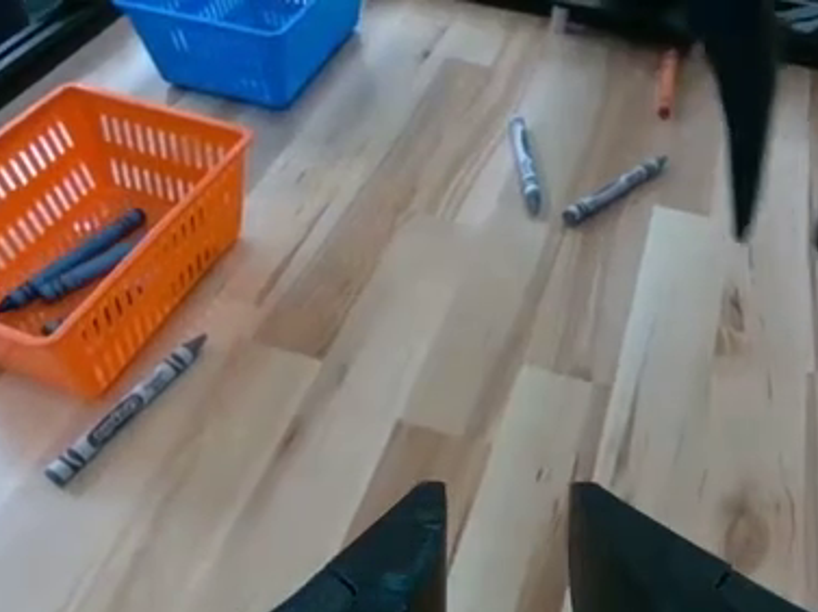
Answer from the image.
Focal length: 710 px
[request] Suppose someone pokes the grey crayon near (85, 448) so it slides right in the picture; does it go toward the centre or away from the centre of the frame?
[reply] toward the centre
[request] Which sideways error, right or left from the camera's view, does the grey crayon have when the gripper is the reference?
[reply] left
